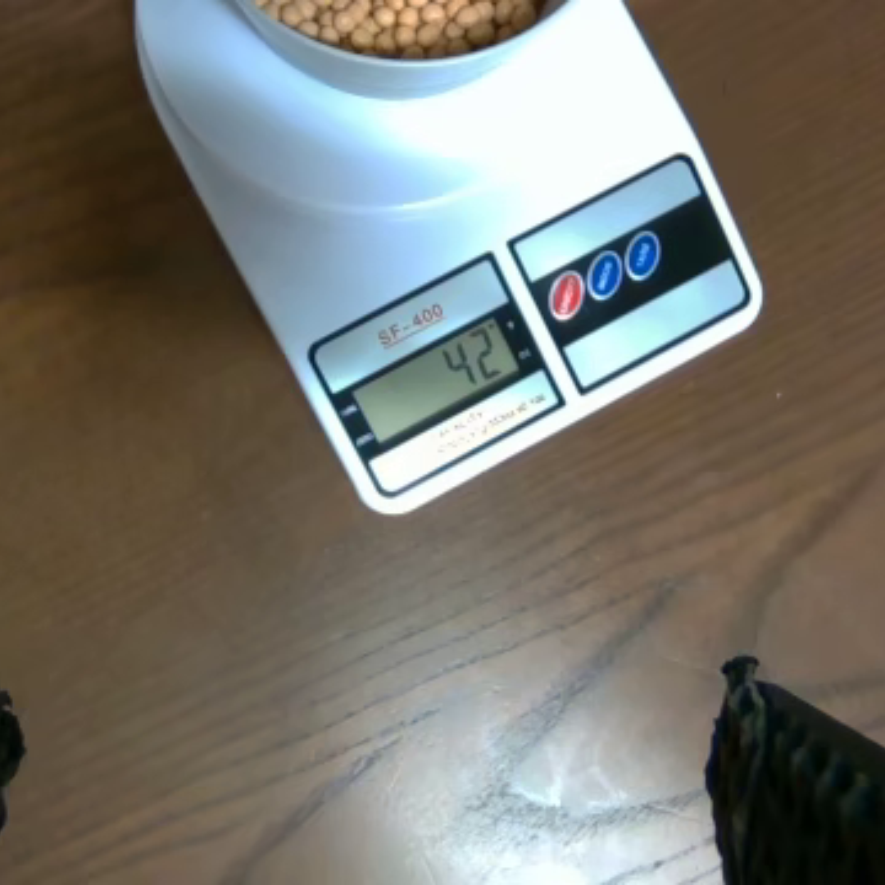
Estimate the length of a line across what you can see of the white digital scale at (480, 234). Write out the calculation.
Real size ≈ 15.1 cm
Edges: (241, 274), (651, 55)
Size in the image = √((651 − 241)² + (274 − 55)²) = 465 px
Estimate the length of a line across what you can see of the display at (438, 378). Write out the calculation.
Real size ≈ 5.1 cm
Edges: (366, 415), (506, 345)
Size in the image = √((506 − 366)² + (415 − 345)²) = 157 px
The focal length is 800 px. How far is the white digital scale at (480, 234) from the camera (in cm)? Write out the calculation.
Depth = focal length × real size / size in the image = 800 × 15.1 / 465 = 26.0 cm
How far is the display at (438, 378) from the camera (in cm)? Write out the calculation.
Depth = focal length × real size / size in the image = 800 × 5.1 / 157 = 26.0 cm
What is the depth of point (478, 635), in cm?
27.3
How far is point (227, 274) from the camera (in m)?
0.273
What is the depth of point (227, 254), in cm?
27.3
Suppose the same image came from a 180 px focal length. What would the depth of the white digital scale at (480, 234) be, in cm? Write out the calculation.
Depth = focal length × real size / size in the image = 180 × 15.1 / 465 = 5.8 cm
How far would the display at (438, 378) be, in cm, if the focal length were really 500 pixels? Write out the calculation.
Depth = focal length × real size / size in the image = 500 × 5.1 / 157 = 16.2 cm
